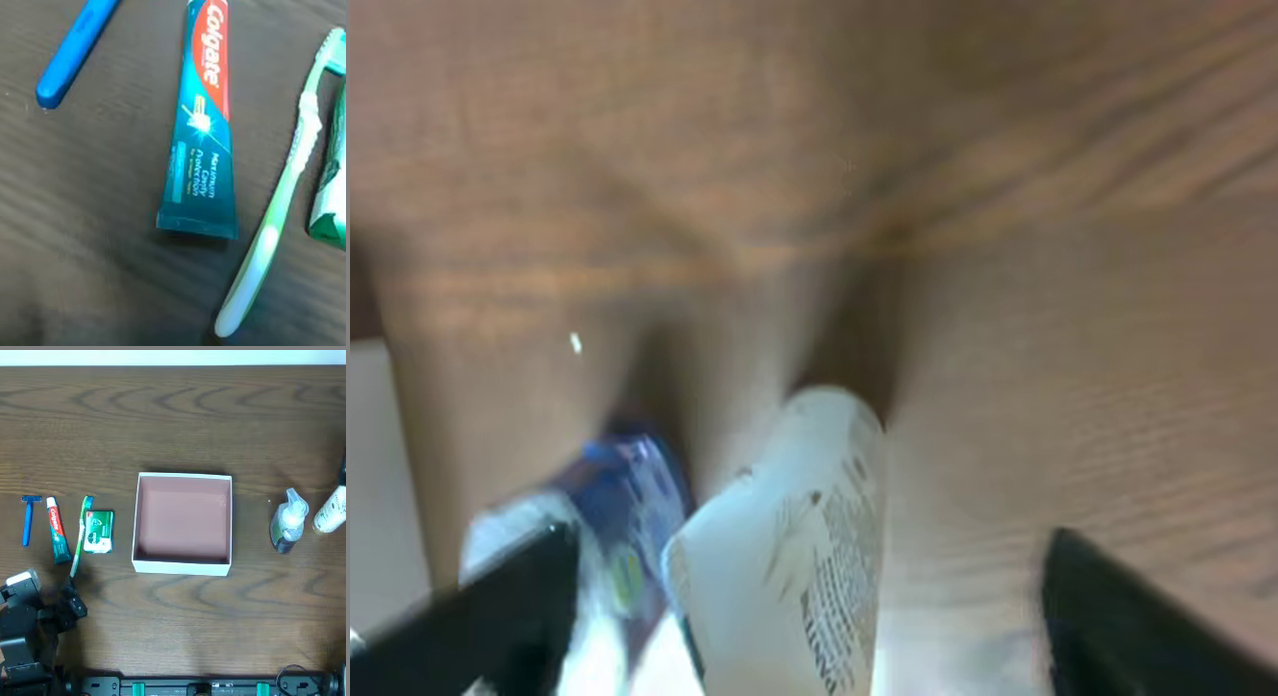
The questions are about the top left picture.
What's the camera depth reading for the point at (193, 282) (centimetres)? 18.7 cm
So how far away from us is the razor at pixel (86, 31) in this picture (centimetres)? 22.9 cm
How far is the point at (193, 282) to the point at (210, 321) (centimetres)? 1.7 cm
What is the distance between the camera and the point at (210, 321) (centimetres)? 18.1 cm
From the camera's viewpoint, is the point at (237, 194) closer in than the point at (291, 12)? Yes
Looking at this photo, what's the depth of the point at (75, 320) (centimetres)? 17.1 cm
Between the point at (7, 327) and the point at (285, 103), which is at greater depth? The point at (285, 103)
